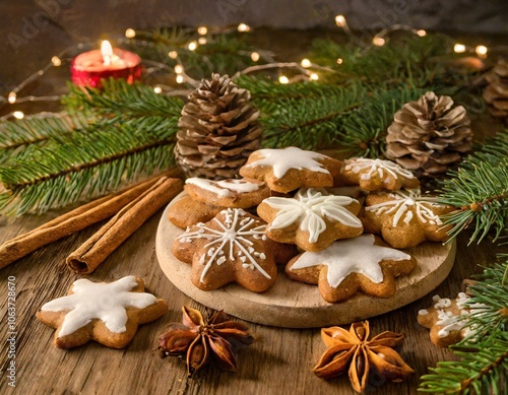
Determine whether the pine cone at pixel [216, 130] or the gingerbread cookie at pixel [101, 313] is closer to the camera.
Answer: the gingerbread cookie
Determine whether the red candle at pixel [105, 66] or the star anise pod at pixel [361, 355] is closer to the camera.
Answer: the star anise pod
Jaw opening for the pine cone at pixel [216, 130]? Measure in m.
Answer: 0.05 m
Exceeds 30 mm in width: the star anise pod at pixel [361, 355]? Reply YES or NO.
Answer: YES
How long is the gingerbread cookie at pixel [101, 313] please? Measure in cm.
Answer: 7 cm
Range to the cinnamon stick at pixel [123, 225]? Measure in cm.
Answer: 61 cm
